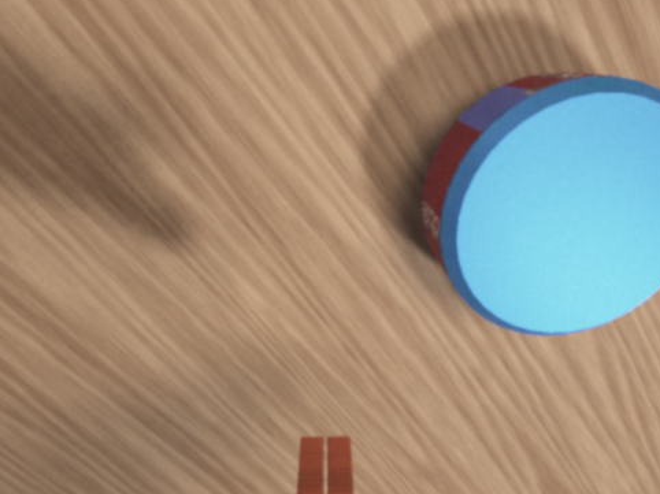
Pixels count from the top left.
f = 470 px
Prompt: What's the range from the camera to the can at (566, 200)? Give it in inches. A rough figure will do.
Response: 5 inches

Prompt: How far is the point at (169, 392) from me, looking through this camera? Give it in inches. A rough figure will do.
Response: 8 inches

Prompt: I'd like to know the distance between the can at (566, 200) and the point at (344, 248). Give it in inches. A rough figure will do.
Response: 3 inches

